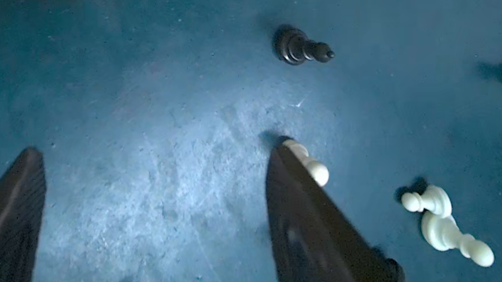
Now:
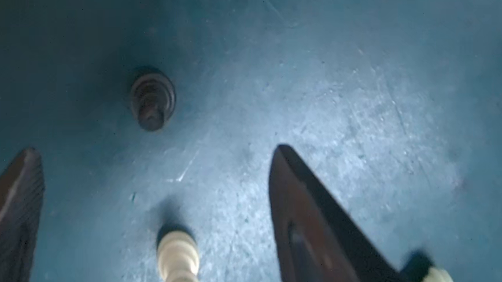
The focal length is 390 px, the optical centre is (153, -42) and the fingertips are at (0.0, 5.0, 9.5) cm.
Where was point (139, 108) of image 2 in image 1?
[289, 50]
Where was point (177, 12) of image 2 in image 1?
out of view
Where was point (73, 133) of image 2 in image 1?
[235, 59]
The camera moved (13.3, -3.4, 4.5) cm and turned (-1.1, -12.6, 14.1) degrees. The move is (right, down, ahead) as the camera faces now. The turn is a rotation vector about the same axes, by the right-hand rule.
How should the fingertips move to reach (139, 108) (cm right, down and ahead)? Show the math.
In image 1: (289, 50)
Lens distortion: small
With the camera's turn undone = (289, 50) rotated by (1.1, 12.6, -14.1) degrees = (414, 1)
Parallax in x = 414 - 139 = 275 px
Pixels from centre = 414 - 153 = 261 px
Depth = (focal length * move right - pixels from centre * move ahead) / parallax = (390 * 13.3 - 261 * 4.5) / 275 = (5187 - 1174.5) / 275 = 4012.5 / 275 = 14.6 cm
Right of the camera: about -0.5 cm
Down from the camera: about 5.3 cm
From the fingertips = (right, down, depth) - fingertips = (-0.5, 5.3, 14.6) - (0.0, 5.0, 9.5) = (-0.5, 0.3, 5.1) cm
Is that point where the fingertips would close? no
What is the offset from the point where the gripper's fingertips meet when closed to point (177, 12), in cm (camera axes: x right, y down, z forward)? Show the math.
In image 1: out of view, so can't triangulate
Estimated depth: about 15.8 cm
Right of the camera = (x - centre x) * depth / focal length = (177 - 153) * 15.8 / 390 = 1.0 cm
Down from the camera = (y - centre y) * depth / focal length = (12 - (-42)) * 15.8 / 390 = 2.2 cm
From the fingertips = (right, down, depth) - fingertips = (1.0, 2.2, 15.8) - (0.0, 5.0, 9.5) = (1.0, -2.8, 6.3) cm
Is that point where the fingertips would close? no
